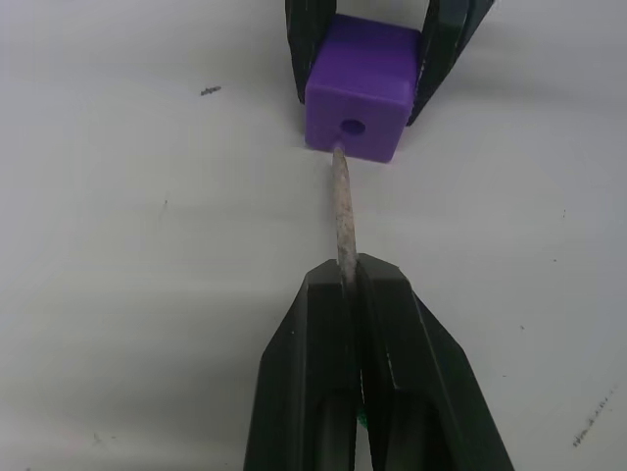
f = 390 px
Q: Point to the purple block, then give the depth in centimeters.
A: (360, 87), 10.3 cm
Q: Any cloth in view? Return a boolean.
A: false
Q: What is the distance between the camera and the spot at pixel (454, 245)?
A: 11.0 cm
